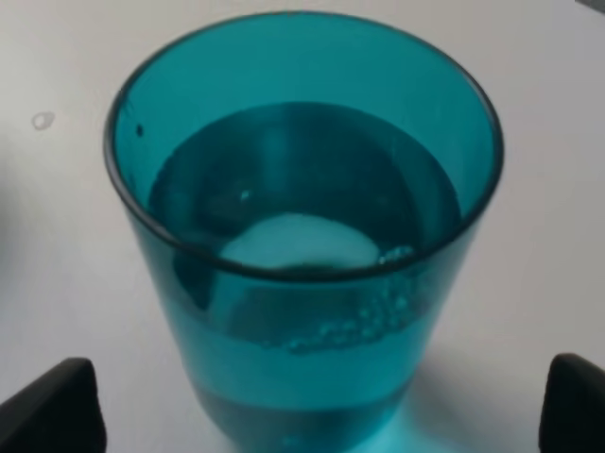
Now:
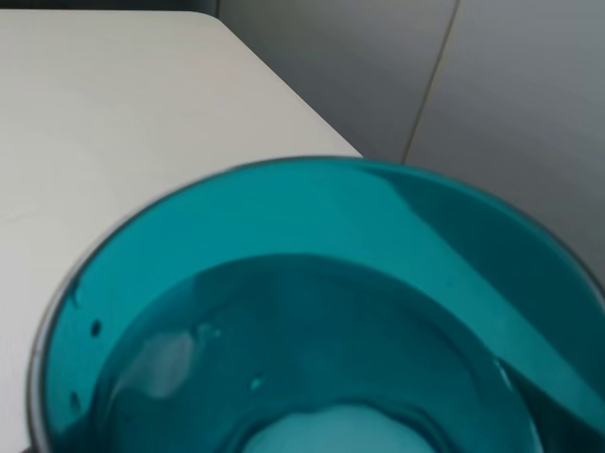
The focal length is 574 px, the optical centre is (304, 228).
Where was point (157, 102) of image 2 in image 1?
out of view
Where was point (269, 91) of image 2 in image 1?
out of view
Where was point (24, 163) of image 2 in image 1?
out of view
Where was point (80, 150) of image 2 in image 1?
out of view
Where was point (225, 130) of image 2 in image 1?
out of view
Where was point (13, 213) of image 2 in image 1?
out of view
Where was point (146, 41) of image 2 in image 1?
out of view
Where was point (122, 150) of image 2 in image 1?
out of view
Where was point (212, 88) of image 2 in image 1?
out of view
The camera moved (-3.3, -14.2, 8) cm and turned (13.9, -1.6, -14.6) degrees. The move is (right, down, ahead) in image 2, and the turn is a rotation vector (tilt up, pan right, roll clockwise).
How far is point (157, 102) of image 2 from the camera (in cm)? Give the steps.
Match in image 1: out of view, so can't triangulate
Depth by eye ≈ 44.6 cm
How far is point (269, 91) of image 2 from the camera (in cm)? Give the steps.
Match in image 1: out of view, so can't triangulate
Depth by eye ≈ 50.2 cm
